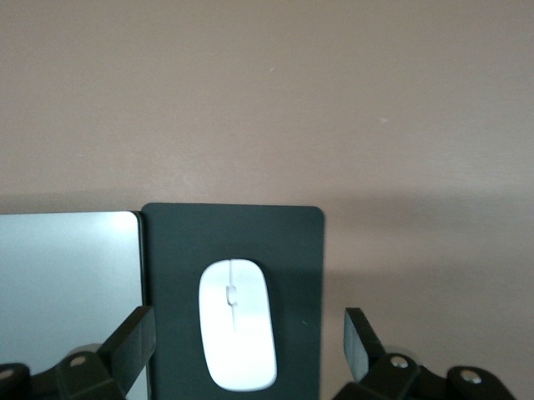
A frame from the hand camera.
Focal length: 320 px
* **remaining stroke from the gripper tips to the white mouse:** 3.9 inches
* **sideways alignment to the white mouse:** left by 0.6 inches
